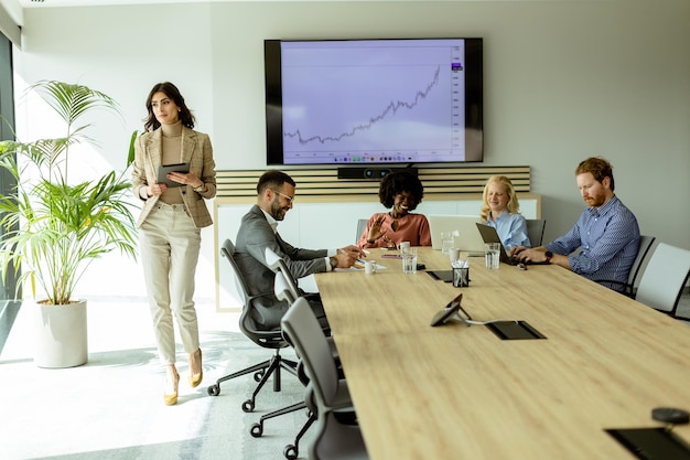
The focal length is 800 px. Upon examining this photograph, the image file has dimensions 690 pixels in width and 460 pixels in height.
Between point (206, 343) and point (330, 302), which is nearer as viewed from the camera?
point (330, 302)

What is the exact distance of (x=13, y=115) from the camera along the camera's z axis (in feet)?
25.2

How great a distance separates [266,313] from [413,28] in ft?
13.5

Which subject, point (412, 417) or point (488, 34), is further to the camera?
point (488, 34)

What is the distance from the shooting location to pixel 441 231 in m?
5.36

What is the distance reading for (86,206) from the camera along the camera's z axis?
5.31m

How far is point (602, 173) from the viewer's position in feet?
15.9

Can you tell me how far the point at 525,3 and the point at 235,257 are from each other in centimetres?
456

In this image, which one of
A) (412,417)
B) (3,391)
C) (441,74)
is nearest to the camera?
(412,417)

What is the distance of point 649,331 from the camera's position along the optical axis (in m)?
2.94

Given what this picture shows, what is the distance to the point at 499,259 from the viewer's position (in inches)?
190

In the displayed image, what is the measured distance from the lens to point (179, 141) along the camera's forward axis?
483 cm

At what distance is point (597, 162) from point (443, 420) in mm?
3218

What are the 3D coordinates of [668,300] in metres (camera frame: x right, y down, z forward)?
(1.74, 0.38, 4.27)

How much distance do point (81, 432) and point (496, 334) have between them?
242cm

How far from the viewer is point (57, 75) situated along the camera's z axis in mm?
7781

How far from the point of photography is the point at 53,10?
7699 mm

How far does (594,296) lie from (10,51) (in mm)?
6148

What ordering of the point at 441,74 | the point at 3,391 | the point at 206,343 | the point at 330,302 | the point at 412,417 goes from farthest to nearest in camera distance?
the point at 441,74 → the point at 206,343 → the point at 3,391 → the point at 330,302 → the point at 412,417

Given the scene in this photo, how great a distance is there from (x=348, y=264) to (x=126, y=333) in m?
2.84

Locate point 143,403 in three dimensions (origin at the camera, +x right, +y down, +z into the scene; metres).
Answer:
(-1.19, 1.02, 4.70)

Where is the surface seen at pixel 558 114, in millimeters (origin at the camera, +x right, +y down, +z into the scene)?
(2088, -1133, 7785)
